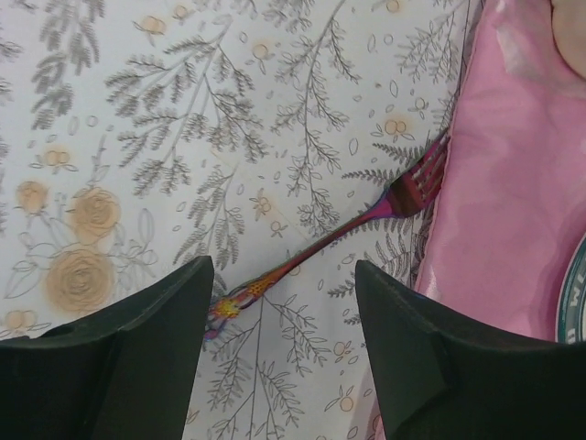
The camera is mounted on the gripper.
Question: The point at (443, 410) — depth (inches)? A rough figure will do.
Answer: 3 inches

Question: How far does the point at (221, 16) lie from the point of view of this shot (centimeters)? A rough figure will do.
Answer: 22 centimeters

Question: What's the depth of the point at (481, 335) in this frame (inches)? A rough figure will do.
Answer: 3 inches

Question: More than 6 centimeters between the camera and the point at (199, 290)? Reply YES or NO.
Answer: YES

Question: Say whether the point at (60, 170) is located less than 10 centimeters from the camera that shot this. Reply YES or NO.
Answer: NO

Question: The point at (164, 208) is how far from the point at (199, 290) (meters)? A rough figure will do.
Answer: 0.10 meters

